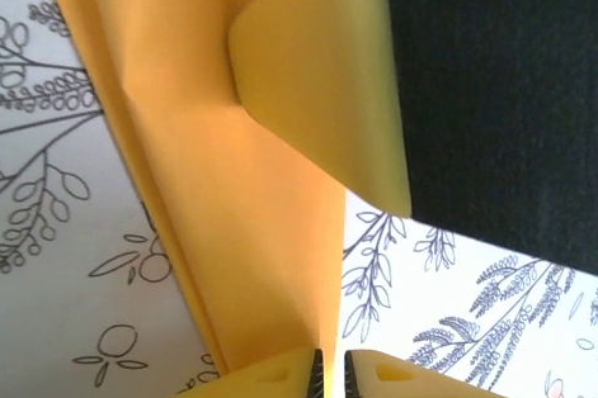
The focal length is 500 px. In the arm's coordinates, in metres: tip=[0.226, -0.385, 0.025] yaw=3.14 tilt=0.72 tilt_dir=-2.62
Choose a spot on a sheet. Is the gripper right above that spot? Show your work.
Sheet: at (55, 327)
Going straight down, the gripper lands at: (310, 355)
Gap right in the picture: about -0.045 m
Gap up in the picture: about 0.017 m
Picture right, in the arm's axes = (cos(yaw), sin(yaw)) = (cos(3.14), sin(3.14)) = (-1.000, 0.002)
Picture up, in the arm's axes = (-sin(yaw), cos(yaw)) = (-0.002, -1.000)
Move = gap right * picture right + gap up * picture up = -0.045 * (-1.000, 0.002) + 0.017 * (-0.002, -1.000) = (0.045, -0.017) m
Goal = tip + move = (0.226, -0.385) + (0.045, -0.017) = (0.271, -0.402) m
Distance to move = sqrt(0.045^2 + (-0.017)^2) = 0.048 m
Lined up (within 0.02 m)? 0.048 >= 0.02, so no
